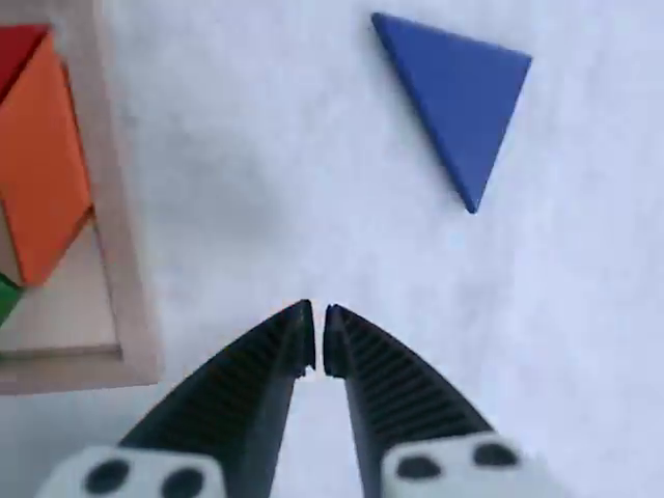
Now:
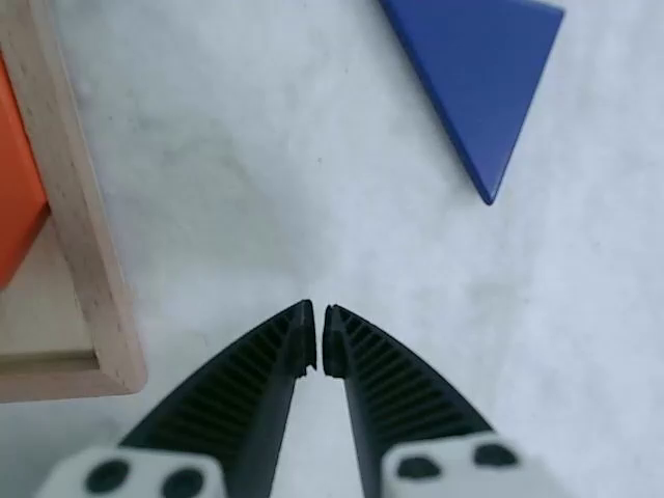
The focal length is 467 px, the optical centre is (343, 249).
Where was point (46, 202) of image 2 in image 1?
[91, 204]
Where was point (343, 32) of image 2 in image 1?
[351, 68]
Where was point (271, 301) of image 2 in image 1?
[281, 299]
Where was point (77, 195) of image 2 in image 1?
[118, 198]
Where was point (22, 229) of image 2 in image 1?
[67, 227]
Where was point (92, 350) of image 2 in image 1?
[118, 344]
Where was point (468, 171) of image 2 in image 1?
[455, 184]
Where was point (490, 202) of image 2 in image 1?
[473, 211]
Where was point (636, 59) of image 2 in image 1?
[593, 93]
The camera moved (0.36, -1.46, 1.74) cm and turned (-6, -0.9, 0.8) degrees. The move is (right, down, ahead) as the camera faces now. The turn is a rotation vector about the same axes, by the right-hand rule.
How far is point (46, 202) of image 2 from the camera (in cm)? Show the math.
Match in image 1: (91, 204)
Lens distortion: small
Corrected for the turn = (91, 204) rotated by (6, 0.9, -0.8) degrees = (96, 158)
Parallax in x = 96 − 46 = 50 px
Pixels from centre = 96 − 343 = -247 px
Depth = (focal length × move right − pixels from centre × move ahead) / parallax = (467 × 0.36 − (-247) × 1.74) / 50 = (168.12 − (-429.78)) / 50 = 597.9 / 50 = 12.0 cm
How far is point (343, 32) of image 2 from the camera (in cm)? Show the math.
Match in image 1: (351, 68)
Lens distortion: small
Corrected for the turn = (351, 68) rotated by (6, 0.9, -0.8) degrees = (356, 9)
Parallax in y = 9 − 32 = -23 px
Pixels from centre = 9 − 249 = -240 px
Depth = (focal length × move down − pixels from centre × move ahead) / parallax = (467 × (-1.46) − (-240) × 1.74) / (-23) = (-681.82 − (-417.6)) / (-23) = -264.22 / (-23) = 11.5 cm
